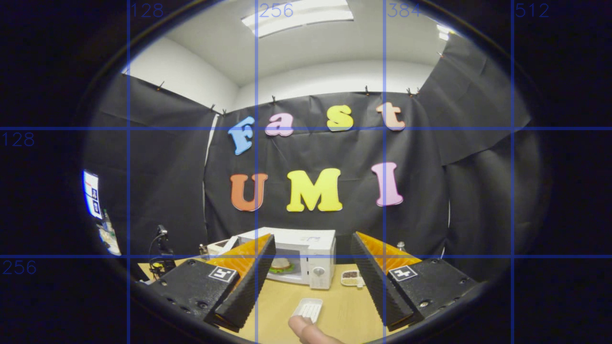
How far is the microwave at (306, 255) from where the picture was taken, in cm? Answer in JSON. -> {"result_cm": 50.3}
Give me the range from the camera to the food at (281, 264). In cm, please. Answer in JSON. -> {"result_cm": 57.8}
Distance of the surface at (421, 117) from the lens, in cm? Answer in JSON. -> {"result_cm": 86.0}
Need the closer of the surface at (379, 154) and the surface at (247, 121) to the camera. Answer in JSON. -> {"result": "surface at (379, 154)"}
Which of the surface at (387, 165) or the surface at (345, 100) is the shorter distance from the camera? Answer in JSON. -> {"result": "surface at (387, 165)"}
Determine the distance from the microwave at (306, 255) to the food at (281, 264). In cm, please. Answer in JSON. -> {"result_cm": 18.4}
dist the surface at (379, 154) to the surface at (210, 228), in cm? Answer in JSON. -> {"result_cm": 139.1}
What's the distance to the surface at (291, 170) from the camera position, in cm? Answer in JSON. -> {"result_cm": 102.2}
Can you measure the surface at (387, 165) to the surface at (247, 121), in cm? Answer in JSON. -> {"result_cm": 115.9}
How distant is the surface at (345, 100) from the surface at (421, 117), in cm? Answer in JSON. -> {"result_cm": 64.0}
